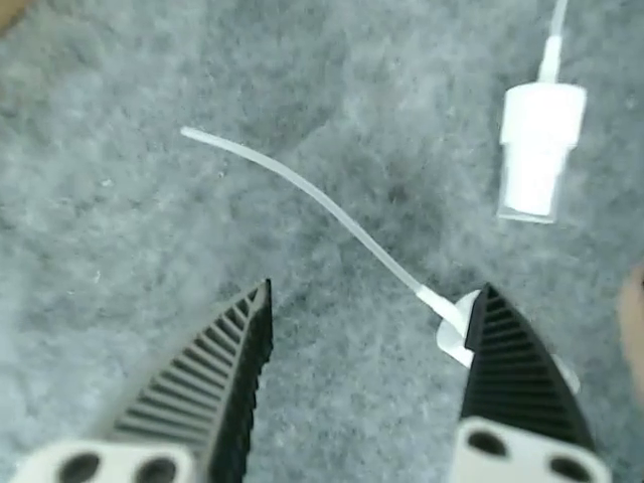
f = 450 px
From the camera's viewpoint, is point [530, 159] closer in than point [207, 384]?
no
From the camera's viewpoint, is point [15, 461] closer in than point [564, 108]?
no
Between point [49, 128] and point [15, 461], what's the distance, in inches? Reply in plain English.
My estimate is 4.5 inches.
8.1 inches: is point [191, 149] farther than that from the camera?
no
